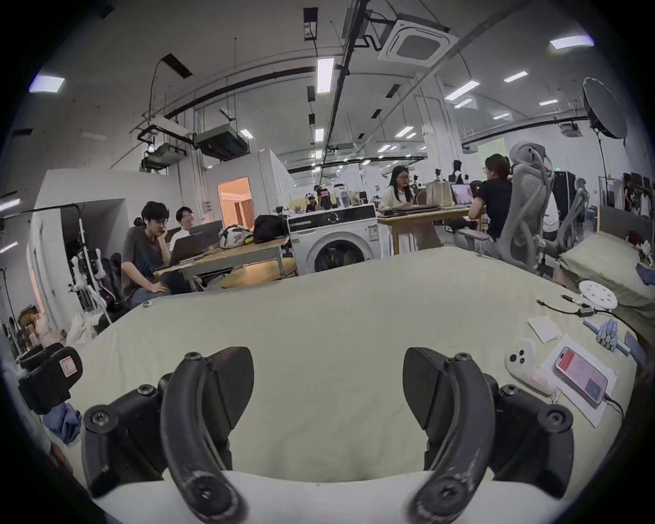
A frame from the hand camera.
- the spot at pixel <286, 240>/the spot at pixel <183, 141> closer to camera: the spot at pixel <286, 240>
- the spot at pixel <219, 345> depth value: 0.453 m
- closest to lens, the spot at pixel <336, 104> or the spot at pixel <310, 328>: the spot at pixel <310, 328>
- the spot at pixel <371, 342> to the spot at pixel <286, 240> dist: 0.811 m
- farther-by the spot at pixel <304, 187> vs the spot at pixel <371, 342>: 7.131 m
